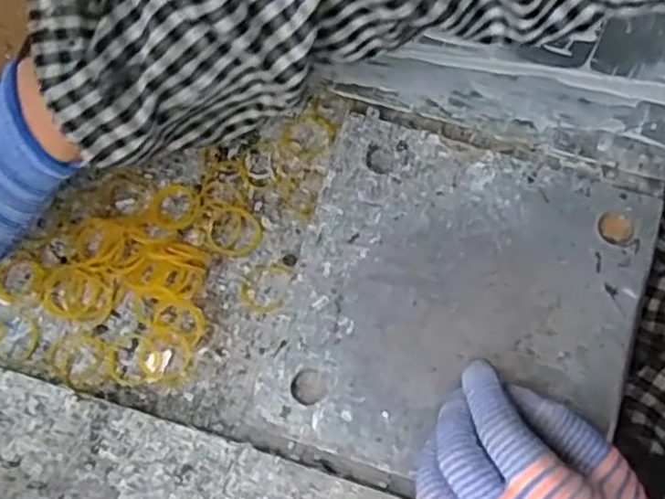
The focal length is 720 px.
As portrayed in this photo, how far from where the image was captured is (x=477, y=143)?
1.429 ft

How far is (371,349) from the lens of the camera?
1.321ft

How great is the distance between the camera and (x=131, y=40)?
0.31 metres

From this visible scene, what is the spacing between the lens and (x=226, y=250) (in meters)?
0.42

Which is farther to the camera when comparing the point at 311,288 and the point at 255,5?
the point at 311,288

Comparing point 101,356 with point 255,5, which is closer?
point 255,5

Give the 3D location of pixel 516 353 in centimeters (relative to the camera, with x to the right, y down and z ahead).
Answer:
(10.2, 5.8, 40.0)

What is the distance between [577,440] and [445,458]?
0.221 feet

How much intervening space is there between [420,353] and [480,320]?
0.04 metres

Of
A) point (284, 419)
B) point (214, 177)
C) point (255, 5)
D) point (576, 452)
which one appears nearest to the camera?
point (255, 5)

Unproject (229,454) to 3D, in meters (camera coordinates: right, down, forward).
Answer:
(-0.055, 0.109, 0.381)

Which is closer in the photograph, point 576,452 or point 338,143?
point 576,452

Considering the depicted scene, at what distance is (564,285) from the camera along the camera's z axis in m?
0.41

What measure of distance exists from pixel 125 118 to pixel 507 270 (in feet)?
0.74

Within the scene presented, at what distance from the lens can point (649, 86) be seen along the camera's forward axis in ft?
1.45

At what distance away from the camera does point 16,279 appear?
41.5 cm

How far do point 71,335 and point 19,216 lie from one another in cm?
8.8

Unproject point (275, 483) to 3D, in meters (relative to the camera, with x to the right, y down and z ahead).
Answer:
(-0.030, 0.123, 0.377)

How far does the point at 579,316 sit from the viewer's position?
0.41 m

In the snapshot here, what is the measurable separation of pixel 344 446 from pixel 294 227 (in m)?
0.13

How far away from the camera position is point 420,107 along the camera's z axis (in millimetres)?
439

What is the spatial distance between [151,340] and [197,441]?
0.06 meters

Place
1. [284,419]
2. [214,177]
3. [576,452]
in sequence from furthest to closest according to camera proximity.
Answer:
[214,177] → [284,419] → [576,452]
